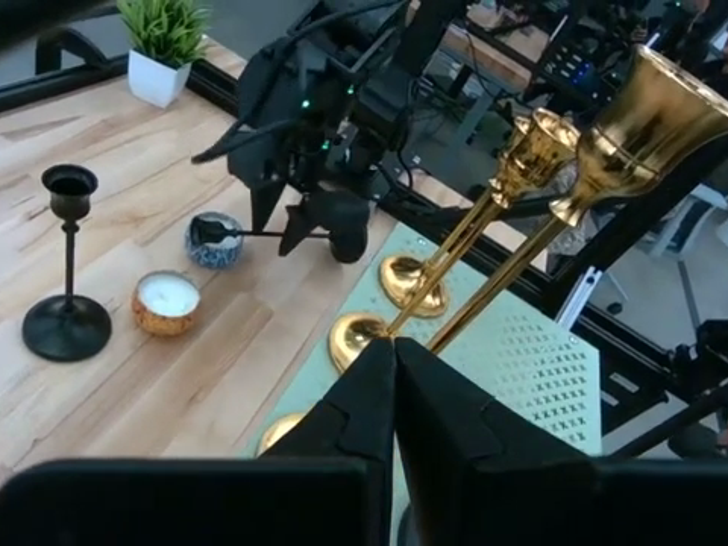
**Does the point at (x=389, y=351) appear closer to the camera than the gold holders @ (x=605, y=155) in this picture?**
Yes

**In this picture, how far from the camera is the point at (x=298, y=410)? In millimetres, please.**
309

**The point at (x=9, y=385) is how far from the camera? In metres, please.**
0.384

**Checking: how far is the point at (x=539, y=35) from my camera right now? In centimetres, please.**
222.0

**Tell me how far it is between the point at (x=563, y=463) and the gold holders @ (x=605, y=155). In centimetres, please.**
11.6

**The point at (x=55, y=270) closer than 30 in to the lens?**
Yes

